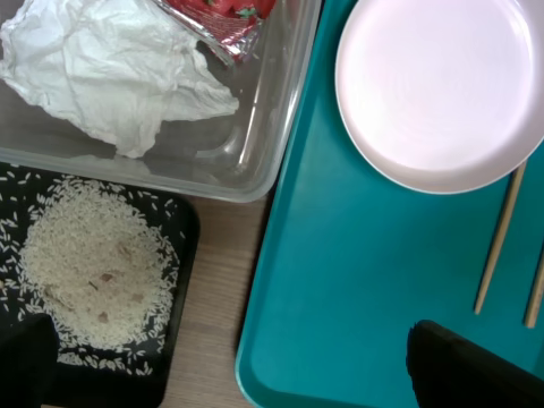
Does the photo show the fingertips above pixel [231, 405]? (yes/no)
yes

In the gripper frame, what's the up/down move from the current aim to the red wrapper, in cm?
up: 7.4

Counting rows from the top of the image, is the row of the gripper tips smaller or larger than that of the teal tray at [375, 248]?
larger

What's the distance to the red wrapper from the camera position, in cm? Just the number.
25.6

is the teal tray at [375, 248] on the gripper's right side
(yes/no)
yes

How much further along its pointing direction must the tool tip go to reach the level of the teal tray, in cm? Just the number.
20.4

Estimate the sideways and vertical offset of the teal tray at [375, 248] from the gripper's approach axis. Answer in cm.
right: 12.4 and down: 10.5

